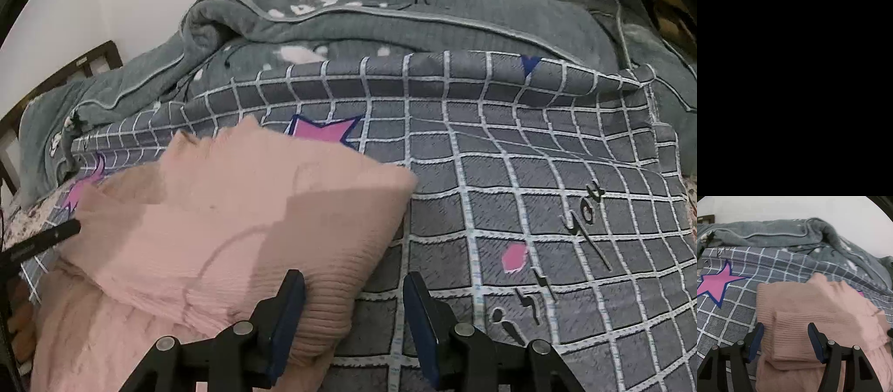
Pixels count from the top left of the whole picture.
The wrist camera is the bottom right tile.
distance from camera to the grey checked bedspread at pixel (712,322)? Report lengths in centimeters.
~10.2 cm.
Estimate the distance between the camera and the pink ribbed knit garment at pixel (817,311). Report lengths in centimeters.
~15.6 cm.
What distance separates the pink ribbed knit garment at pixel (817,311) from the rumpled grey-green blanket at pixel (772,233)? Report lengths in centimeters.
~27.3 cm.
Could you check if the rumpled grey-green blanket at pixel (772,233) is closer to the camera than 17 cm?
No.
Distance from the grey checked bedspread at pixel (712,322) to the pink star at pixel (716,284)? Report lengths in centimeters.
~10.7 cm.
